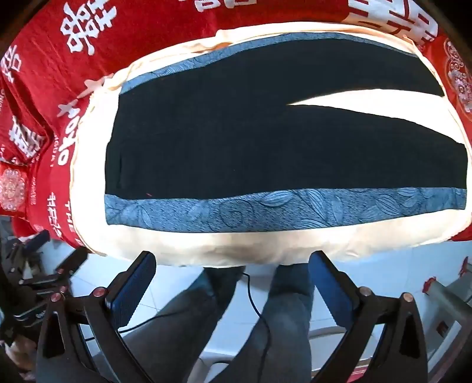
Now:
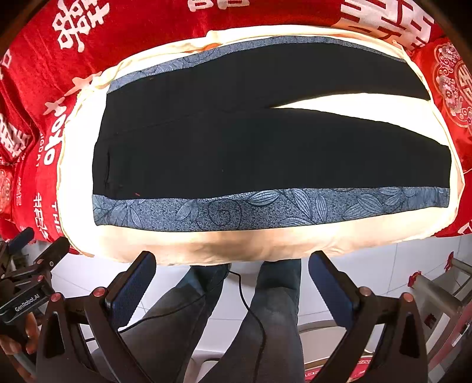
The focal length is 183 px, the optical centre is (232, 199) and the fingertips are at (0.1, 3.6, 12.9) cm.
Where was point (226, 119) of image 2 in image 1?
[239, 118]
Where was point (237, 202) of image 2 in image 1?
[250, 202]
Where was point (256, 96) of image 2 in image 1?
[269, 95]
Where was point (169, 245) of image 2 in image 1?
[180, 246]
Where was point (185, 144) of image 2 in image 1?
[197, 144]
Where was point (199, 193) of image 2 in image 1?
[210, 194]
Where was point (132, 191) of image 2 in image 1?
[144, 191]
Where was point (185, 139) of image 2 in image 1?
[197, 139]
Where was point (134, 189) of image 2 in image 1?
[146, 190]
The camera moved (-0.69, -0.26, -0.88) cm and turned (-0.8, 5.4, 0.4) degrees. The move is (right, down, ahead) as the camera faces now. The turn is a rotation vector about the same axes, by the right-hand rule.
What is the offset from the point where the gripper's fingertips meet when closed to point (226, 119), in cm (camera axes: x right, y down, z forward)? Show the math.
In image 1: (239, 118)
Lens distortion: small
With the camera's turn undone = (239, 118) rotated by (0.8, -5.4, -0.4) degrees = (221, 115)
Disparity in x = 221 − 226 = -5 px, too small to triangulate
Depth by eye ≈ 26.2 cm
Right of the camera ≈ -0.9 cm
Down from the camera ≈ -12.4 cm
From the fingertips = (right, down, depth) − fingertips = (-0.9, -12.4, 26.2) − (0.1, 3.6, 12.9) = (-1.0, -16.0, 13.3) cm
If I closed now, would that point be between the fingertips? no
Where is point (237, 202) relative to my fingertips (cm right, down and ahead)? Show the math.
In image 1: (250, 202)
Lens distortion: small
With the camera's turn undone = (250, 202) rotated by (0.8, -5.4, -0.4) degrees = (233, 199)
Disparity in x = 233 − 237 = -4 px, too small to triangulate
Depth by eye ≈ 25.8 cm
Right of the camera ≈ 0.8 cm
Down from the camera ≈ 0.3 cm
From the fingertips = (right, down, depth) − fingertips = (0.8, 0.3, 25.8) − (0.1, 3.6, 12.9) = (0.7, -3.3, 12.9) cm
If I closed now, would that point be between the fingertips? no
